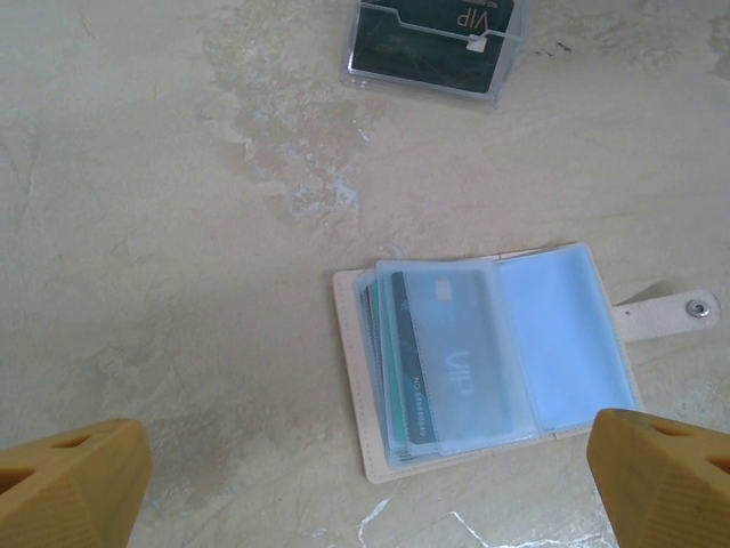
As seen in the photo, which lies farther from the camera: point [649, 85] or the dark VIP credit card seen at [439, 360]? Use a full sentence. Given point [649, 85] and the dark VIP credit card seen at [439, 360], the farther one from the lens is point [649, 85].
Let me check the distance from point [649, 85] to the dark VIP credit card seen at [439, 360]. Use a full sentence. The dark VIP credit card seen at [439, 360] lies at a distance from point [649, 85] of about 28.2 cm.
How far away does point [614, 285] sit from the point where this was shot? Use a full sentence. Point [614, 285] is at a depth of 27.0 cm.
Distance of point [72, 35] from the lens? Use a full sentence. The range from the camera to point [72, 35] is 26.7 cm.
